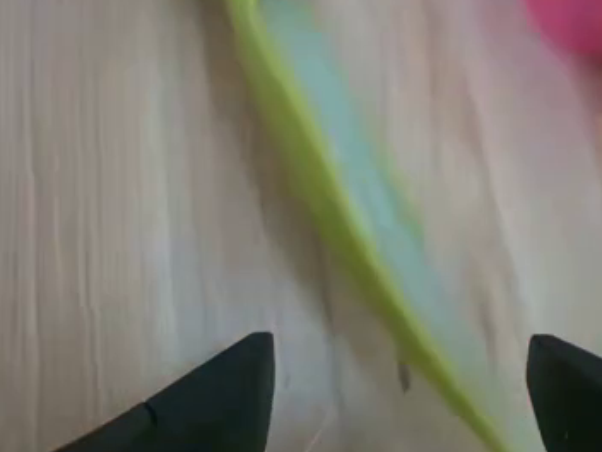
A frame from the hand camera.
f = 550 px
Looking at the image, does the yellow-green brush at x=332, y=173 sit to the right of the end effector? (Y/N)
N

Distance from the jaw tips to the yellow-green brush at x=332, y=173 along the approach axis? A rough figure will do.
That'd be 3 centimeters.

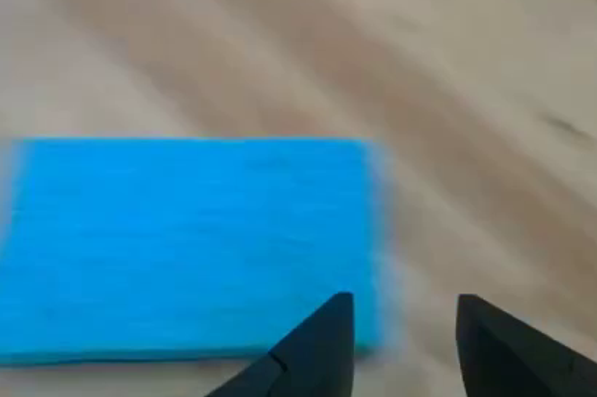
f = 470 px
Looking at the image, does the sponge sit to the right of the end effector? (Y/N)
N

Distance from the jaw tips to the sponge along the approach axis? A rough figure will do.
That'd be 3 centimeters.

